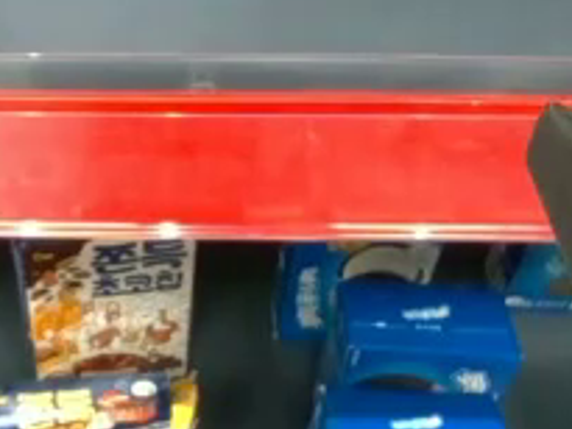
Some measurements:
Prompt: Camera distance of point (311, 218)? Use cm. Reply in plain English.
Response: Along the camera's viewing axis, point (311, 218) is 24.8 centimeters out.

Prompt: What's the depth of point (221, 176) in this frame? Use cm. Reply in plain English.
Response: Point (221, 176) appears at a camera distance of 23.8 centimeters.

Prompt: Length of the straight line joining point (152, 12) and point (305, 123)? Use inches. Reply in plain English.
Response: The 3D distance between point (152, 12) and point (305, 123) comes to 2.1 inches.

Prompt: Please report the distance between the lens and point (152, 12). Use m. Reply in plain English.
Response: The distance between the lens and point (152, 12) is 0.243 meters.

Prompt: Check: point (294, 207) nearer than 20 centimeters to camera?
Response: nope

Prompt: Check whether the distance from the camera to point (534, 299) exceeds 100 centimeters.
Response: nope

